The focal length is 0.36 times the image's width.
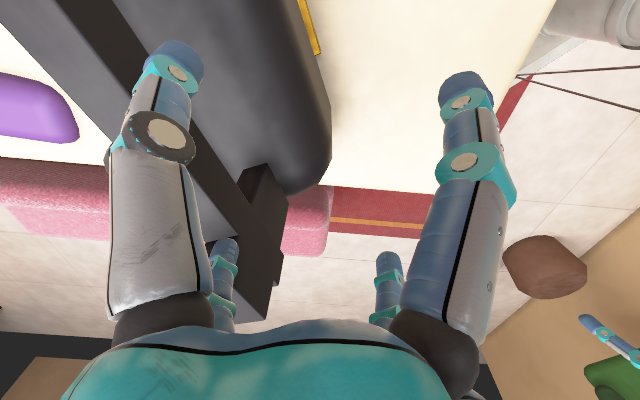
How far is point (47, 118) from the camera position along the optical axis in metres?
0.388

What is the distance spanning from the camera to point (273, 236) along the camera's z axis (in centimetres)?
23.2

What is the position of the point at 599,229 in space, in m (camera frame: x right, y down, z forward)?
(1.856, 0.196, 1.634)

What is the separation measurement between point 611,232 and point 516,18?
7.185 ft

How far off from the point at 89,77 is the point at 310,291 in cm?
228.3

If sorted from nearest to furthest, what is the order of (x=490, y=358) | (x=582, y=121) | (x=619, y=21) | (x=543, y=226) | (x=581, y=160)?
(x=619, y=21) < (x=582, y=121) < (x=581, y=160) < (x=543, y=226) < (x=490, y=358)

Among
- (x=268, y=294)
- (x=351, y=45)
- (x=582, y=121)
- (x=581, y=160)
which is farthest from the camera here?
(x=581, y=160)

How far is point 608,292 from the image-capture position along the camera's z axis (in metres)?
1.624

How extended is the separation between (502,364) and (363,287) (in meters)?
1.672

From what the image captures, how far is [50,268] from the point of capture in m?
2.119

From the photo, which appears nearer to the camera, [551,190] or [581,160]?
[581,160]

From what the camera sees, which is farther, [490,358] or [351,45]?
[490,358]

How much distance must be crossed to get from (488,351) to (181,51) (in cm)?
353.9

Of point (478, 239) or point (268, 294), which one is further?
point (268, 294)

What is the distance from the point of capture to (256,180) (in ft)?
0.772

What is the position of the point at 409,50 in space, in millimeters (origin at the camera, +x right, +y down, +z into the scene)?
(123, -206, 339)

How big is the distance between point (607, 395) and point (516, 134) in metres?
1.260

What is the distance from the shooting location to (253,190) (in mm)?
222

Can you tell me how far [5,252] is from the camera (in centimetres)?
199.6

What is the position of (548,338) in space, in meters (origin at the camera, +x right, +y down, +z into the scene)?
(1.849, 1.121, 1.992)

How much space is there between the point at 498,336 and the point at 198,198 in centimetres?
331.2

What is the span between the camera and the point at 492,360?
2549 mm

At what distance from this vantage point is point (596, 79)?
1.077 m
